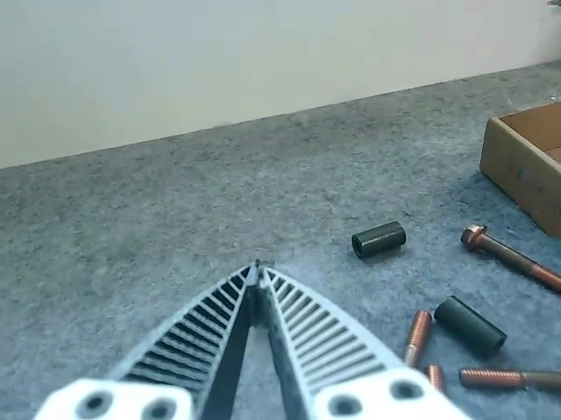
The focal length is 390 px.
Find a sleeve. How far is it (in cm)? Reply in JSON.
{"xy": [379, 239], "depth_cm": 27.4}
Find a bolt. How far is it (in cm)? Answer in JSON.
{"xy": [513, 255], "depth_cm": 25.7}
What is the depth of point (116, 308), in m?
0.270
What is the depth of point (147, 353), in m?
0.090
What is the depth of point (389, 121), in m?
0.430
